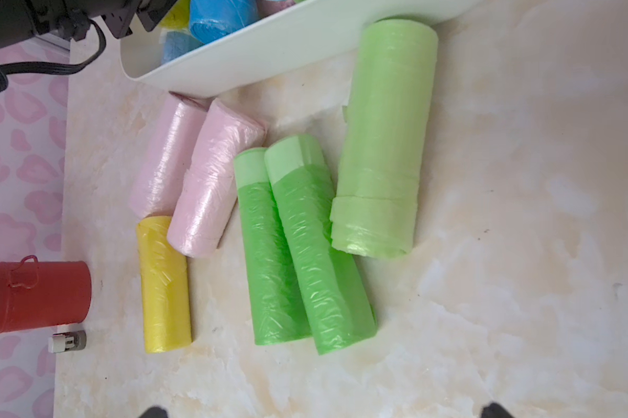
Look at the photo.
gripper opening for the yellow roll near (162,262) (mm): 46
the yellow roll near (162,262) distance to camera (mm): 363
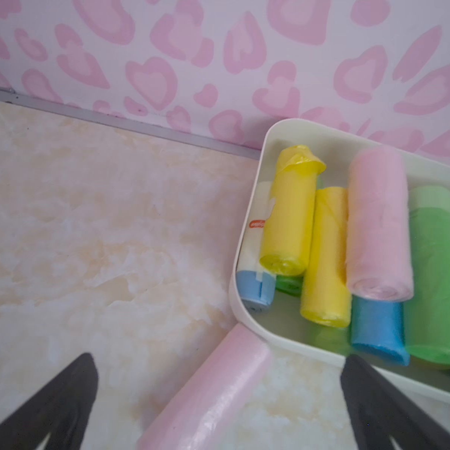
the yellow roll near (287,225) distance to camera (mm): 242
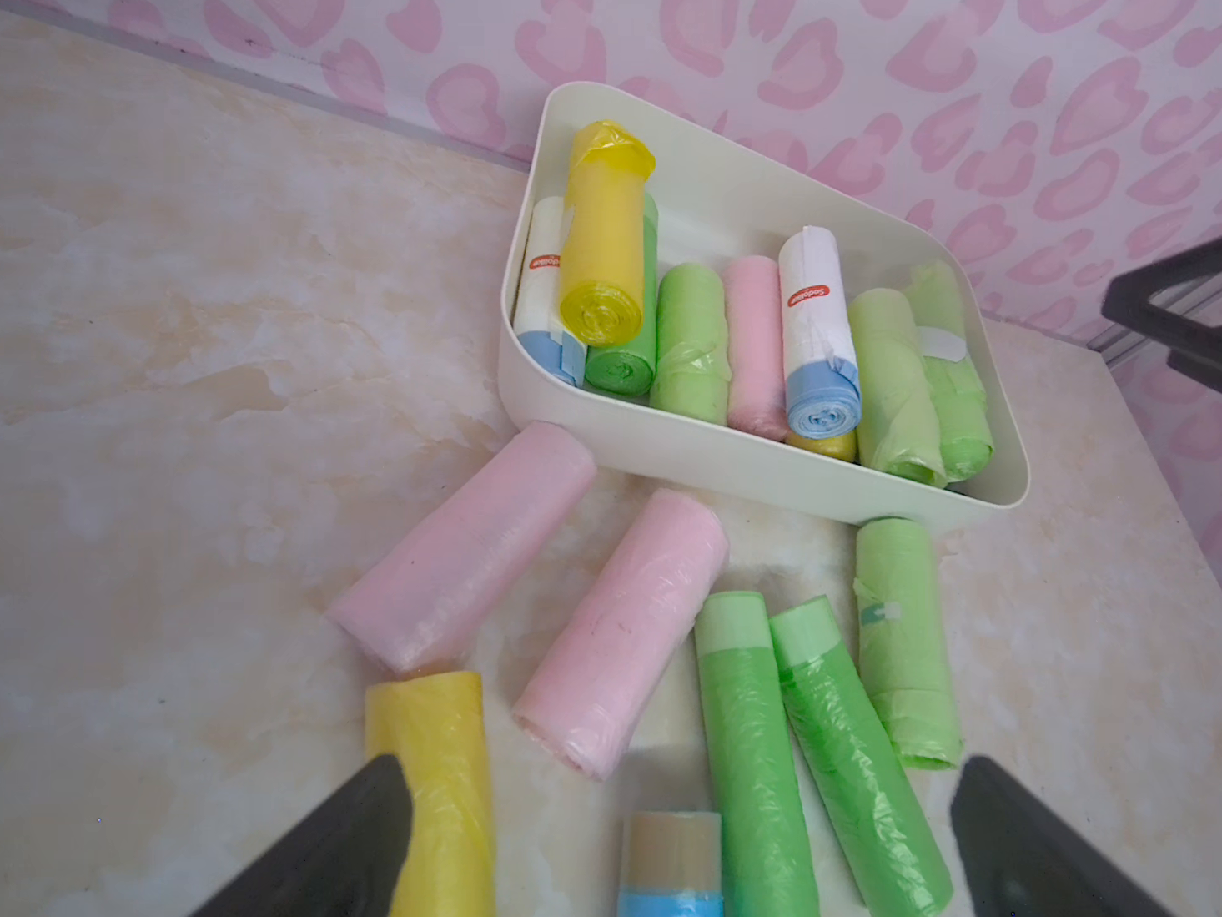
the storage box near (734,204) distance to camera (mm): 457
